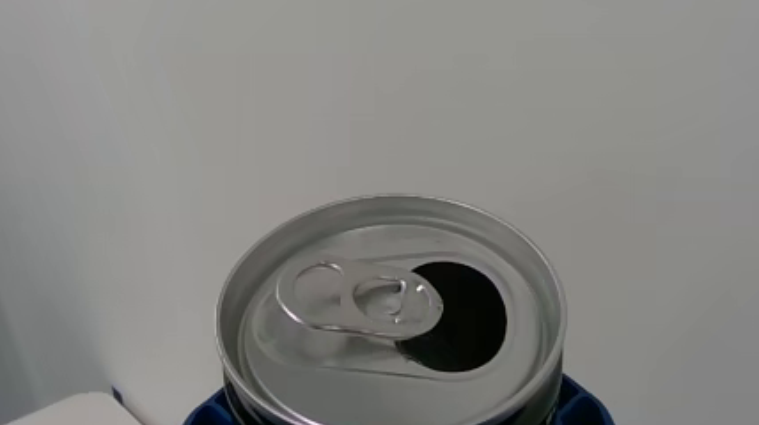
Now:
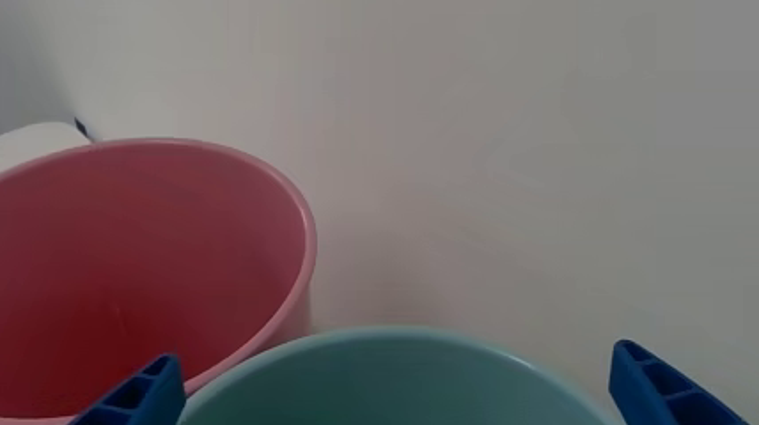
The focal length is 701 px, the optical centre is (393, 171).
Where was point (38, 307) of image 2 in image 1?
out of view
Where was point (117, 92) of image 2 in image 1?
[155, 362]
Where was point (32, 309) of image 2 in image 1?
out of view
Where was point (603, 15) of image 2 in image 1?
[585, 303]
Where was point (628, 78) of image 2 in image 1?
[614, 357]
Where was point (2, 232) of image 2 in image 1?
out of view
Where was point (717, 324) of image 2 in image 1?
out of view
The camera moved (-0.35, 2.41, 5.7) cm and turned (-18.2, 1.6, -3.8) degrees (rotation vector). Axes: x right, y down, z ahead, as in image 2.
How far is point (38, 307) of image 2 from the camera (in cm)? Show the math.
Same point in image 1: out of view, so can't triangulate
Depth by eye ≈ 34.8 cm
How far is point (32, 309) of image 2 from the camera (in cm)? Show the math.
Same point in image 1: out of view, so can't triangulate
Depth by eye ≈ 34.4 cm
